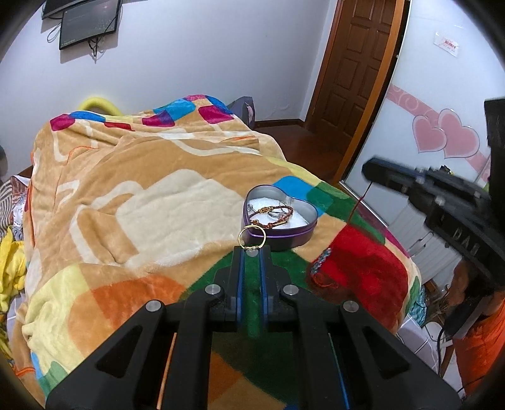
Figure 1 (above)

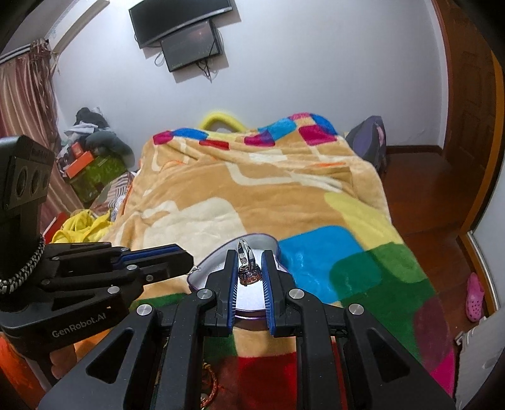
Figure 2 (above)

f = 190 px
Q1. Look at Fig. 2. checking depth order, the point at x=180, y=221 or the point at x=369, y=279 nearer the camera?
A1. The point at x=369, y=279, I think.

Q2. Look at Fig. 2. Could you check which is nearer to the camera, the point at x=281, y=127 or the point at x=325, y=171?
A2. Looks like the point at x=325, y=171.

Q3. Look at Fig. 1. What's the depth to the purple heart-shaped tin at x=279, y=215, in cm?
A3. Looks like 25 cm.

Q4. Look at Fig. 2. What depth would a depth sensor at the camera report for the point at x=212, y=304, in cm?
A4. Its depth is about 7 cm.

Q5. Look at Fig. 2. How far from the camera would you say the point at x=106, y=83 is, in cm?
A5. Close to 112 cm.

